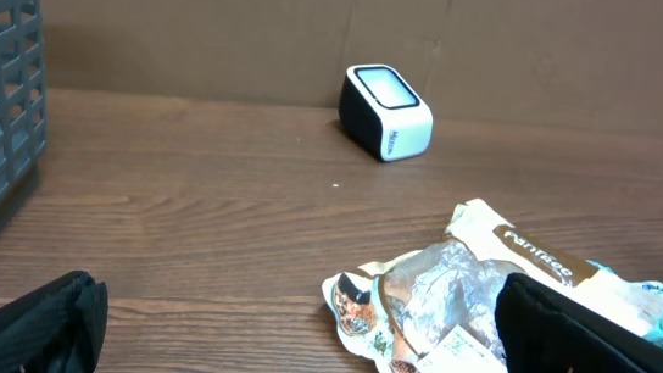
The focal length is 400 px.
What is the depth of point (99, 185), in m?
0.397
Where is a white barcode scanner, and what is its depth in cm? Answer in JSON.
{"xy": [385, 115], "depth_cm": 49.1}
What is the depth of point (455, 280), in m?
0.285
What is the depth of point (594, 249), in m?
0.408
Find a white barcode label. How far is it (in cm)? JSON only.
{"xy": [458, 354], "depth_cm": 24.9}
